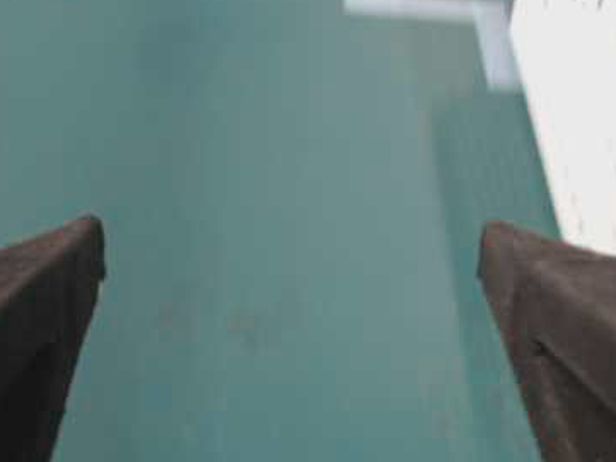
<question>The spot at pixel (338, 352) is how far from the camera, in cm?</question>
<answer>43 cm.</answer>
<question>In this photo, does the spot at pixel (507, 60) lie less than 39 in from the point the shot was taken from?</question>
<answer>Yep.</answer>
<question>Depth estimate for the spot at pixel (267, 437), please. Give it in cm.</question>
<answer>40 cm.</answer>
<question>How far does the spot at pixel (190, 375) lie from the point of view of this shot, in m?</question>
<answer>0.41 m.</answer>
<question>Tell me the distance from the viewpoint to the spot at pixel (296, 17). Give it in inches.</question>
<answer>22 in.</answer>
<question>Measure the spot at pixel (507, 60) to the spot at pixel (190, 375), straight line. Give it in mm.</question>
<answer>254 mm.</answer>
